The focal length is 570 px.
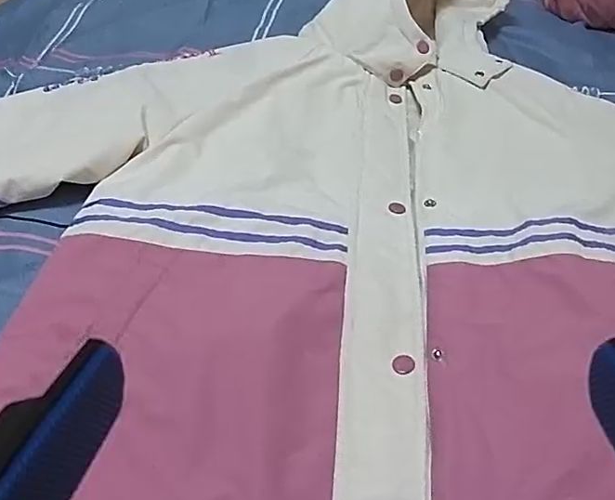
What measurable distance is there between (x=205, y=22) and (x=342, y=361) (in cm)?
59.3

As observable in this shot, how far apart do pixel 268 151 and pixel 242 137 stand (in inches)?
1.26

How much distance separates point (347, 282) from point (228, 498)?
18.7 cm

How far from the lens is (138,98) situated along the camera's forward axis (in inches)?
21.83

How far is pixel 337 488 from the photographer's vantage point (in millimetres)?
321

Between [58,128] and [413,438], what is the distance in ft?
1.416

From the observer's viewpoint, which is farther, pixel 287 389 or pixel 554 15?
pixel 554 15

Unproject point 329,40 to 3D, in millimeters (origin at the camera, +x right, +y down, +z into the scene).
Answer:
(24, -246, 646)

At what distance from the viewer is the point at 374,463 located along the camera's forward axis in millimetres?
331

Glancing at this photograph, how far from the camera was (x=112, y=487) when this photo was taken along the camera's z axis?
1.032 feet

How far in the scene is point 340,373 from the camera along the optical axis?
14.74 inches

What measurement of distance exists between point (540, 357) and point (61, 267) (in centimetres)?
36.3

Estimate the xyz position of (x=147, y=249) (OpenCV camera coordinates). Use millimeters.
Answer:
(-126, 1, 439)

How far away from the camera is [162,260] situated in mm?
434

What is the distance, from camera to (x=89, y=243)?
17.35 inches

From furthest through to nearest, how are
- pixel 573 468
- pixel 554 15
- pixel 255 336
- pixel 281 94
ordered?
pixel 554 15 → pixel 281 94 → pixel 255 336 → pixel 573 468

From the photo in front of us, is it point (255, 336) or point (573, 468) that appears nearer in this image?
point (573, 468)

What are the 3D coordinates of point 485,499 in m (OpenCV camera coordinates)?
(0.103, 0.153, 0.312)

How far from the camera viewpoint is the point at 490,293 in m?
0.421

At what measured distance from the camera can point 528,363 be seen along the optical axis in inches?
14.72

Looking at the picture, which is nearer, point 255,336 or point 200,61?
point 255,336

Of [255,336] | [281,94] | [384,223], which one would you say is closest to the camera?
[255,336]

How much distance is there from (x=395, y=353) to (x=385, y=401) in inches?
1.55
